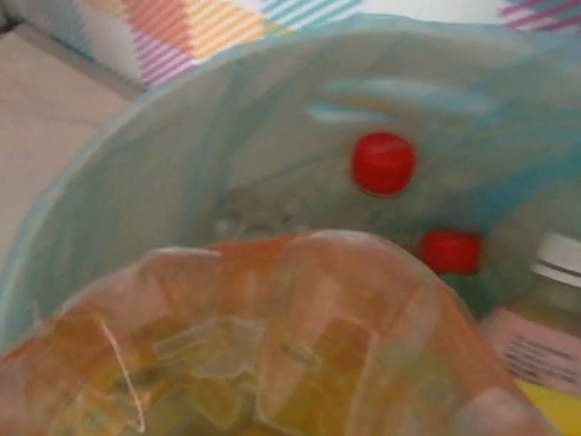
Distance of the surface at 466,85 from the lens in centimetres? Number only.
27.7
Is the surface at 147,43 more in the foreground than the surface at 202,284? Yes or no?
no
Please tell me the depth of the surface at 57,246 as seen from the camera. (Unit: centimetres) Number only.
21.8
If I'm looking through this camera, how far away is the surface at 361,35 in centimetres? Number only.
27.0
Which is further into the scene, the surface at 48,274 or the surface at 55,107?
surface at 55,107
I'd like to know the distance between the surface at 147,43 and the surface at 57,246. (Unit: centimetres) Number only.
44.2
